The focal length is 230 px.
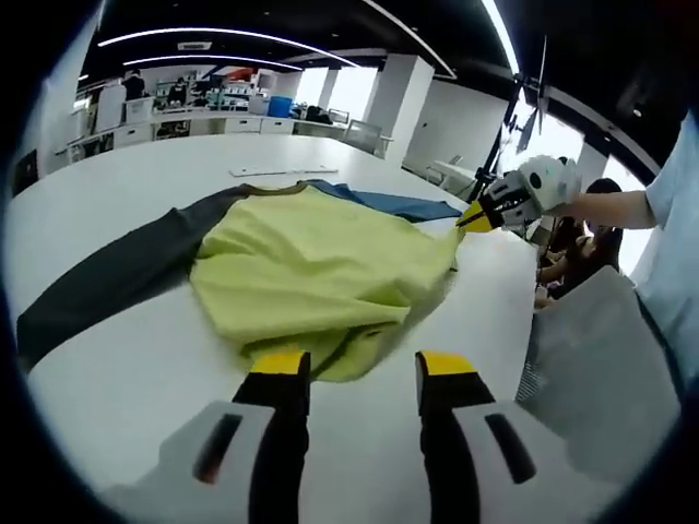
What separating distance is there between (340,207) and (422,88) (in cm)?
463.9

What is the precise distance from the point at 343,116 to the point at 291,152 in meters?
4.097

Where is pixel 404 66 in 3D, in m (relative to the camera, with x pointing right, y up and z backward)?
(0.826, 3.556, -3.144)

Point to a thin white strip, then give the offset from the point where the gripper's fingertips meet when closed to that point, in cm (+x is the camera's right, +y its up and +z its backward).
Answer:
(273,171), offset (-19.7, 24.6, -35.5)

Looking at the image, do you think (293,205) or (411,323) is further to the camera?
(293,205)

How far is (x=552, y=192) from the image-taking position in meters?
0.210

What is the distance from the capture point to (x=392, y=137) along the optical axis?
12.714 ft

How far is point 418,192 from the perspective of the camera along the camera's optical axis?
663 millimetres

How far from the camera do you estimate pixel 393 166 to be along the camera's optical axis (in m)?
0.910

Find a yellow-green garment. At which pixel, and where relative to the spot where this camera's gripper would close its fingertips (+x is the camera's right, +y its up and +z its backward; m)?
(311, 268), offset (-0.047, 0.039, -0.108)

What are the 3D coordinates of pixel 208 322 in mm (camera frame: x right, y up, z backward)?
(-123, -53, -151)

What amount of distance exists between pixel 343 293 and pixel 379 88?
188.86 inches

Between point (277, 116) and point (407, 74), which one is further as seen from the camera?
point (407, 74)

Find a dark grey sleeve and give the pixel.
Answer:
(109, 273)

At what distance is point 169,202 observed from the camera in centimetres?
26.8

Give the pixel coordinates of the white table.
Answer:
[142,349]

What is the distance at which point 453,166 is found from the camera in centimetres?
250.3

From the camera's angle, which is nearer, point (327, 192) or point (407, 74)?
point (327, 192)

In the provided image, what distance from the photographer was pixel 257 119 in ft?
6.108

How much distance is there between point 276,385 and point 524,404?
0.784 ft

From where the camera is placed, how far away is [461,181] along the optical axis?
207.6 cm
